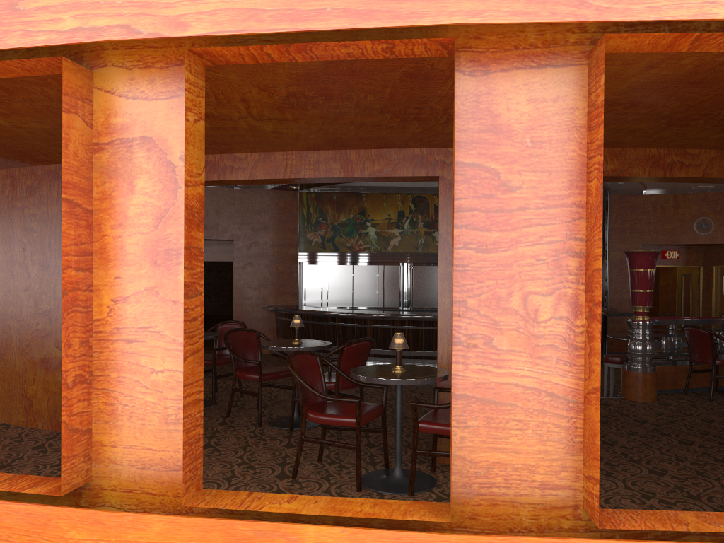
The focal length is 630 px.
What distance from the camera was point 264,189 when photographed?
1349 cm

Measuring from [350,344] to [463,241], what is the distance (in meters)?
3.19

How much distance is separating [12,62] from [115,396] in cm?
118

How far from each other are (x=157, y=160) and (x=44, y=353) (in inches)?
153

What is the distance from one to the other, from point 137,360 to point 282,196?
38.3ft

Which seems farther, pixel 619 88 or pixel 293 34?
pixel 619 88

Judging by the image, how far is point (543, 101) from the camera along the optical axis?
1.99 metres

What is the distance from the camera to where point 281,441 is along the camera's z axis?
503 cm

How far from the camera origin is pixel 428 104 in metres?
3.33

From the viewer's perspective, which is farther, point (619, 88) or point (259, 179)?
point (259, 179)

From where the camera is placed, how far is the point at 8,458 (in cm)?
451

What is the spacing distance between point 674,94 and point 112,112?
2601 millimetres

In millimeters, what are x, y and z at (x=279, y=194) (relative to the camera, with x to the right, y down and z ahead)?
(-1785, -1866, 13585)

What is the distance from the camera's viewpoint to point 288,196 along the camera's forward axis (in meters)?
13.7

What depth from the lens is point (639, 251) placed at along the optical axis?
671cm

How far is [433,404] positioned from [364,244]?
10.3 metres

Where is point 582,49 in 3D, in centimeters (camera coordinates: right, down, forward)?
(69, -73, 197)

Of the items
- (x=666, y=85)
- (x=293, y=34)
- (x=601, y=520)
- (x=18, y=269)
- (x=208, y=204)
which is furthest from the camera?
(x=208, y=204)

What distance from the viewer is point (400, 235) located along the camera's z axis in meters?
13.9

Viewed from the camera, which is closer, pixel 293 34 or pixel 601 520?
pixel 601 520

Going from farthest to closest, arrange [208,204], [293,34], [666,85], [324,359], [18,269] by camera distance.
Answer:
[208,204], [18,269], [324,359], [666,85], [293,34]

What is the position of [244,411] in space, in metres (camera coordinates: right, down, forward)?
(-1.15, 1.28, 6.12)

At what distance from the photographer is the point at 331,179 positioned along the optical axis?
466 cm
